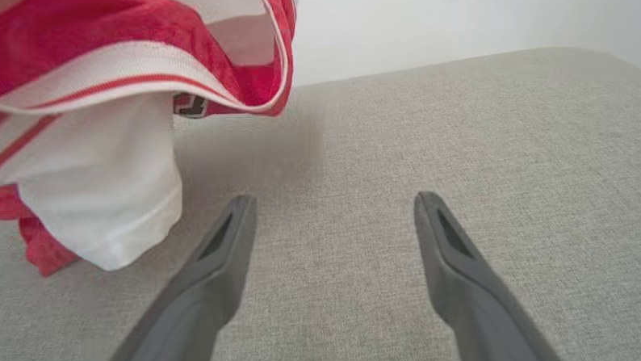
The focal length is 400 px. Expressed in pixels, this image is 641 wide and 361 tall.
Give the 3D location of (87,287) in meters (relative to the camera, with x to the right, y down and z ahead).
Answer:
(-0.139, 0.064, 0.242)

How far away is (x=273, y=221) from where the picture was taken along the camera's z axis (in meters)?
0.259

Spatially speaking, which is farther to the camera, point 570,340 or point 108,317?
point 108,317

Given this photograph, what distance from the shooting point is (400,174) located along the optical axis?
0.277 meters

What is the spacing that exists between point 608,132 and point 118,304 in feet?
1.157

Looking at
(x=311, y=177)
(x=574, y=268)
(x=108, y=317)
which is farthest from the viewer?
(x=311, y=177)

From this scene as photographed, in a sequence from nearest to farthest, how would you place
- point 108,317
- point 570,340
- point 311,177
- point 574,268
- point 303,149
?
point 570,340, point 574,268, point 108,317, point 311,177, point 303,149

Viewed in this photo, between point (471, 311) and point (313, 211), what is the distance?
190 millimetres

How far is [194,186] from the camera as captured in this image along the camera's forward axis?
1.007ft

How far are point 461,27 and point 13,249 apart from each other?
0.622 meters

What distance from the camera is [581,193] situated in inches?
9.16

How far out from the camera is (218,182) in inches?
12.06

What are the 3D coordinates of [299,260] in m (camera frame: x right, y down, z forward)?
(-0.012, 0.047, 0.230)

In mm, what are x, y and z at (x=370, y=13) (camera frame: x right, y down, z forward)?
(78, -255, 607)

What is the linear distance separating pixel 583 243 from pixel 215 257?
0.202m

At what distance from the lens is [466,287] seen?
0.078 meters

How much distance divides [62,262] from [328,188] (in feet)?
0.573

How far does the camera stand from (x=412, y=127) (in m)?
0.329

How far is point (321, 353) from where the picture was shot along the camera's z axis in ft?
0.609

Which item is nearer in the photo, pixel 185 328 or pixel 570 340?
pixel 185 328

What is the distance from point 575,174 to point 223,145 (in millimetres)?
275

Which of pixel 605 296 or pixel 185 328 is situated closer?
pixel 185 328

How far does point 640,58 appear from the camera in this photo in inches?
24.95
